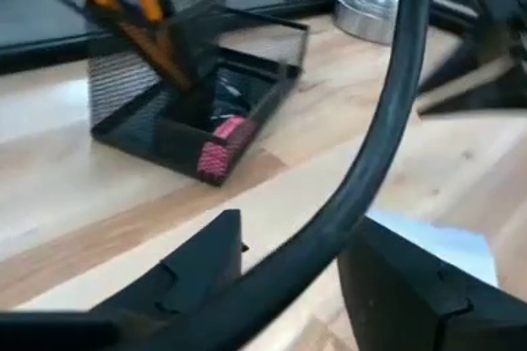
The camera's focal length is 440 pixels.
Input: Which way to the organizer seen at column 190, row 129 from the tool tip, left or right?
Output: Easy: left.
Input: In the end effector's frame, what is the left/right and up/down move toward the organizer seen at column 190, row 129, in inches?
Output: Move 2.0 in to the left and 1.0 in down.
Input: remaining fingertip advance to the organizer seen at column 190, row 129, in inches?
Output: Still 6.7 in.
